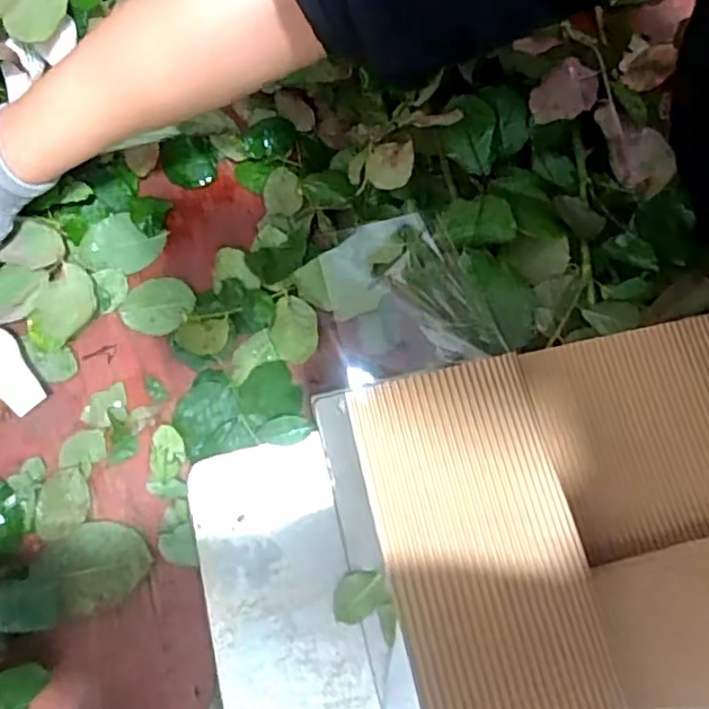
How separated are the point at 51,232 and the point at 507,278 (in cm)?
30.9

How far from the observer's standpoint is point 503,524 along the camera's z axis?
291 millimetres

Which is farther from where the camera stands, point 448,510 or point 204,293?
point 204,293

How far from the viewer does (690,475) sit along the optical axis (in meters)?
0.37

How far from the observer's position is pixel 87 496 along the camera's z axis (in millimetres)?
445

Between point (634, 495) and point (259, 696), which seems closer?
point (634, 495)

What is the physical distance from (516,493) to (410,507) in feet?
0.15

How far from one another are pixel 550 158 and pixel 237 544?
0.31 metres

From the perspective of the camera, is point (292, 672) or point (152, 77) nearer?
point (152, 77)

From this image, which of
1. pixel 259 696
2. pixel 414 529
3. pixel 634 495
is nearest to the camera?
pixel 414 529

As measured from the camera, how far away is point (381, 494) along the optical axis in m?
0.29

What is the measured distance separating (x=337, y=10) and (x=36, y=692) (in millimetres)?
424

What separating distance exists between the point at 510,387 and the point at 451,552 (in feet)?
0.24

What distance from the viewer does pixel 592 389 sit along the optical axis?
0.36 m

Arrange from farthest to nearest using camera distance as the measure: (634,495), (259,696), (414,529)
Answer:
(259,696) → (634,495) → (414,529)

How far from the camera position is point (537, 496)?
0.981ft

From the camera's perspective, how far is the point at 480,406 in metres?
0.30

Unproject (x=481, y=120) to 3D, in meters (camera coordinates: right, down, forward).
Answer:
(0.076, -0.142, 0.377)

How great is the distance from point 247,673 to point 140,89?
0.34 m

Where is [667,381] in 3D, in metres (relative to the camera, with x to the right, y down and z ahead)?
(0.162, 0.008, 0.369)

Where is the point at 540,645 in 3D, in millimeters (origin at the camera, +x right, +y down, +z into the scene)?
(69, 105, 291)

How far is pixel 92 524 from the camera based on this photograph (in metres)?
0.44

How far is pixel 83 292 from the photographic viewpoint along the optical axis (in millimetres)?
429
